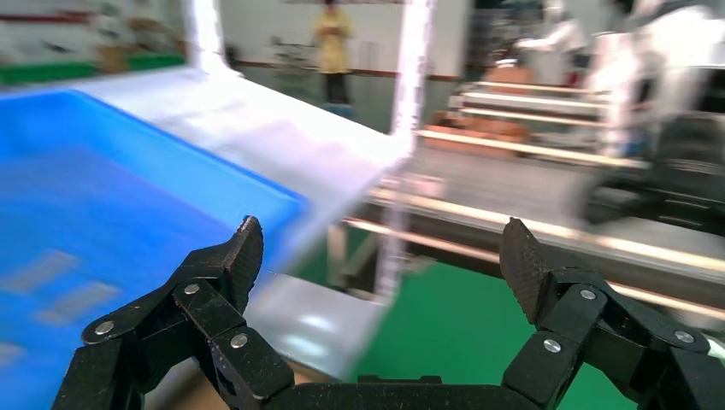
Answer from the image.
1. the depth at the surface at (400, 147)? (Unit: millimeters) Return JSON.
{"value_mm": 652}
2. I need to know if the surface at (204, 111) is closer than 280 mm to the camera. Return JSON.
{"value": false}
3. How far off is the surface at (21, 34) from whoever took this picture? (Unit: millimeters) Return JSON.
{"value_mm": 3442}
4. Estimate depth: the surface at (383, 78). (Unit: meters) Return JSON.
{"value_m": 5.523}
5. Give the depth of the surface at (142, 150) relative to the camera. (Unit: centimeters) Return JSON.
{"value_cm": 43.2}
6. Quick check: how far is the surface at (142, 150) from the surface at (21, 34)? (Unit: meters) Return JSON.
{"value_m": 4.473}
